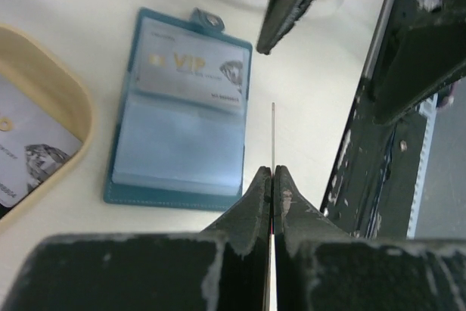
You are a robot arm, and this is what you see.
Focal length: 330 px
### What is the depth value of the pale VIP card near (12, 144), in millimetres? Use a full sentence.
The estimated depth of the pale VIP card near (12, 144) from the camera is 200 millimetres.

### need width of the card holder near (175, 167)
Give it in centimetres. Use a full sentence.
The real width of the card holder near (175, 167) is roughly 10.0 centimetres.

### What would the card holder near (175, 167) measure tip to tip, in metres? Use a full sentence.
The maximum extent of the card holder near (175, 167) is roughly 0.156 metres.

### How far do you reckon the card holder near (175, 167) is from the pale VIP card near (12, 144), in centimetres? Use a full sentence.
A string stretched from the card holder near (175, 167) to the pale VIP card near (12, 144) would measure 10.0 centimetres.

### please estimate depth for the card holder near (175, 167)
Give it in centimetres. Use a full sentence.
The estimated depth of the card holder near (175, 167) from the camera is 24.6 centimetres.

